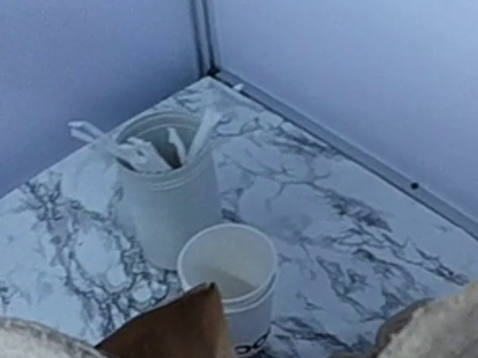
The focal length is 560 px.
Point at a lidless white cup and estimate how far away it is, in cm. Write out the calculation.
Position in the image: (233, 257)
Endpoints: (201, 231), (270, 318)
Apparent span = √((270 − 201)² + (318 − 231)²) = 111 px
Real span ≈ 10.4 cm
Depth = focal length × real span / apparent span = 560 × 10.4 / 111 = 52.5 cm
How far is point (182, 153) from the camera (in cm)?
56.3
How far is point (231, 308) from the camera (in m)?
0.480
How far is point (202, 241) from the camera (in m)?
0.524
